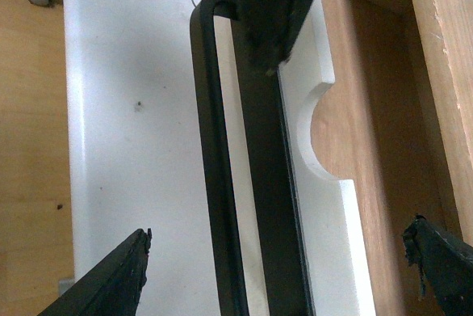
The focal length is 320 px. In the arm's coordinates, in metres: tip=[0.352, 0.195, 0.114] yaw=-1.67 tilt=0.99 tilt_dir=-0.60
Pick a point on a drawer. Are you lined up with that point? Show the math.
Drawer: pixel (144, 122)
Going straight down, the gripper lands at: (101, 244)
Offset right in the image ≈ 0.023 m
Offset up in the image ≈ 0.109 m
Image right, in the arm's axes = (cos(yaw), sin(yaw)) = (cos(-1.67), sin(-1.67)) = (-0.099, -0.995)
Image up, in the arm's axes = (-sin(yaw), cos(yaw)) = (0.995, -0.099)
Move = offset right * image right + offset up * image up = 0.023 * (-0.099, -0.995) + 0.109 * (0.995, -0.099) = (0.106, -0.034) m
Target = tip + move = (0.352, 0.195) + (0.106, -0.034) = (0.458, 0.161) m
Distance to move = sqrt(0.106^2 + (-0.034)^2) = 0.111 m
Lined up (within 0.02 m)? 0.111 >= 0.02, so no
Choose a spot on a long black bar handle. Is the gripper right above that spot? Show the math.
Long black bar handle: pixel (215, 179)
Going straight down, the gripper lands at: (101, 244)
Offset right in the image ≈ 0.004 m
Offset up in the image ≈ 0.023 m
Image right, in the arm's axes = (cos(yaw), sin(yaw)) = (cos(-1.67), sin(-1.67)) = (-0.099, -0.995)
Image up, in the arm's axes = (-sin(yaw), cos(yaw)) = (0.995, -0.099)
Move = offset right * image right + offset up * image up = 0.004 * (-0.099, -0.995) + 0.023 * (0.995, -0.099) = (0.022, -0.006) m
Target = tip + move = (0.352, 0.195) + (0.022, -0.006) = (0.374, 0.189) m
Distance to move = sqrt(0.022^2 + (-0.006)^2) = 0.023 m
Lined up (within 0.02 m)? 0.023 >= 0.02, so no
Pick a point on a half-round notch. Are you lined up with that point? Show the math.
Half-round notch: pixel (321, 133)
Going straight down, the gripper lands at: (101, 244)
Offset right in the image ≈ 0.103 m
Offset up in the image ≈ 0.076 m
Image right, in the arm's axes = (cos(yaw), sin(yaw)) = (cos(-1.67), sin(-1.67)) = (-0.099, -0.995)
Image up, in the arm's axes = (-sin(yaw), cos(yaw)) = (0.995, -0.099)
Move = offset right * image right + offset up * image up = 0.103 * (-0.099, -0.995) + 0.076 * (0.995, -0.099) = (0.065, -0.110) m
Target = tip + move = (0.352, 0.195) + (0.065, -0.110) = (0.417, 0.085) m
Distance to move = sqrt(0.065^2 + (-0.110)^2) = 0.128 m
Lined up (within 0.02 m)? 0.128 >= 0.02, so no
